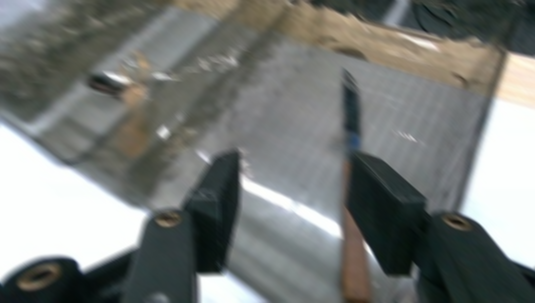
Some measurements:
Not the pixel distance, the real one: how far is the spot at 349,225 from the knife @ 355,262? 25 mm.
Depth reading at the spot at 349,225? 194 mm.
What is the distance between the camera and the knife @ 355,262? 178 mm.
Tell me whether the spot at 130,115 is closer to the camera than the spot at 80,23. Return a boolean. True
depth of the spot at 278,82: 263 mm.
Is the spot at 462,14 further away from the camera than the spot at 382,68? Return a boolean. False
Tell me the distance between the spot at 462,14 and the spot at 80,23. 365 mm.
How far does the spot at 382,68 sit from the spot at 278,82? 108 mm.
